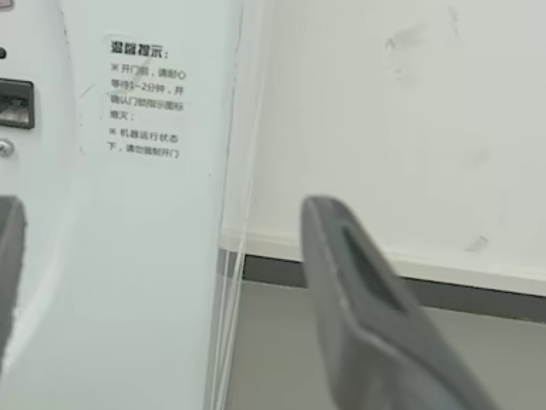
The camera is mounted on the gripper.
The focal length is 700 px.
Input: 50 mm — is the spot at pixel (380, 382) closer than that to the camera? Answer yes or no.
Output: no
Input: Give the depth of the spot at pixel (414, 43) relative to the camera.
Output: 878 mm
Input: Ranking the spot at pixel (464, 407) and the spot at pixel (303, 406) by distance from the camera, which comes out farther?
Output: the spot at pixel (303, 406)
Input: As seen in the photo, which lies farther from the camera: the spot at pixel (529, 14) or the spot at pixel (515, 315)?
Output: the spot at pixel (515, 315)
